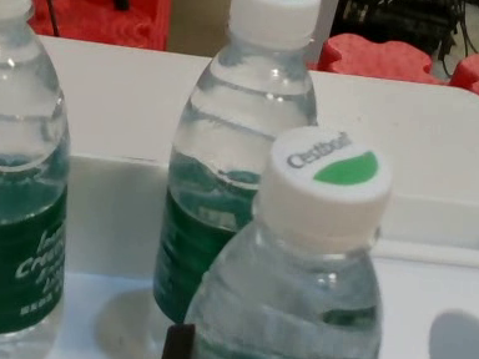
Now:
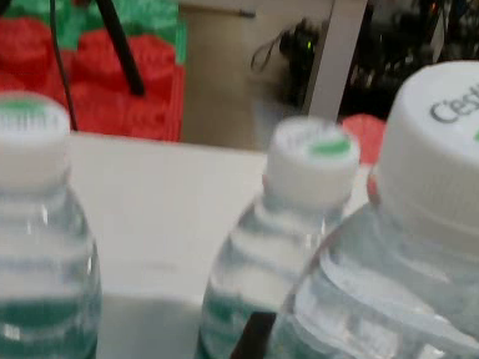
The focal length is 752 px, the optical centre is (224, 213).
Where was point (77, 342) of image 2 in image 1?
[46, 190]
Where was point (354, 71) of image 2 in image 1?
[347, 5]
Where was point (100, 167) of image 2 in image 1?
[80, 69]
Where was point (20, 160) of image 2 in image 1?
out of view
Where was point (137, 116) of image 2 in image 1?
[121, 29]
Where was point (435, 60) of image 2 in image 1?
out of view
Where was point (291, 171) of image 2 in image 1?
[251, 13]
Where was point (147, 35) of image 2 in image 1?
out of view
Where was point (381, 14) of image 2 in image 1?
out of view
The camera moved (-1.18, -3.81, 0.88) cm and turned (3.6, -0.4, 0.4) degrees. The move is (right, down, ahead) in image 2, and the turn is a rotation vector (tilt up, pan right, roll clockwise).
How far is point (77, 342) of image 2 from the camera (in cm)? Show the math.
Same point in image 1: (46, 190)
Lens distortion: small
Corrected for the turn = (46, 190) rotated by (-3.6, 0.4, -0.4) degrees = (52, 238)
Parallax in y = 238 - 342 = -104 px
Pixels from centre = 238 - 213 = 25 px
Depth = (focal length × move down - pixels from centre × move ahead) / parallax = (752 × (-3.81) - 25 × 0.88) / (-104) = (-2865.12 - 22) / (-104) = -2887.12 / (-104) = 27.8 cm
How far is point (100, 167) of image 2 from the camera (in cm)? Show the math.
Same point in image 1: (80, 69)
Lens distortion: small
Corrected for the turn = (80, 69) rotated by (-3.6, 0.4, -0.4) degrees = (86, 119)
Parallax in y = 119 - 167 = -48 px
Pixels from centre = 119 - 213 = -94 px
Depth = (focal length × move down - pixels from centre × move ahead) / parallax = (752 × (-3.81) - (-94) × 0.88) / (-48) = (-2865.12 - (-82.72)) / (-48) = -2782.4 / (-48) = 58.0 cm
